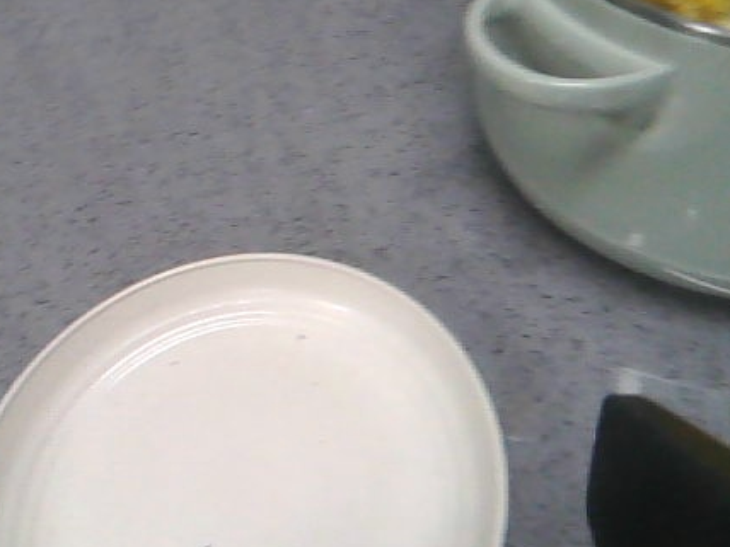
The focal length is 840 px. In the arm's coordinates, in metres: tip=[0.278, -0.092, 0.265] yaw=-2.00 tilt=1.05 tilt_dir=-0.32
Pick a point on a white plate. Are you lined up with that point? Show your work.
White plate: pixel (246, 471)
Where the gripper would land if lowered straight down: below the image
Offset right in the image ≈ -0.044 m
Offset up in the image ≈ 0.079 m
Image right, in the arm's axes = (cos(yaw), sin(yaw)) = (cos(-2.00), sin(-2.00)) = (-0.416, -0.909)
Image up, in the arm's axes = (-sin(yaw), cos(yaw)) = (0.909, -0.416)
Move = offset right * image right + offset up * image up = -0.044 * (-0.416, -0.909) + 0.079 * (0.909, -0.416) = (0.090, 0.007) m
Goal = tip + move = (0.278, -0.092) + (0.090, 0.007) = (0.368, -0.085) m
Distance to move = sqrt(0.090^2 + 0.007^2) = 0.090 m
Lined up (within 0.02 m)? 0.090 >= 0.02, so no
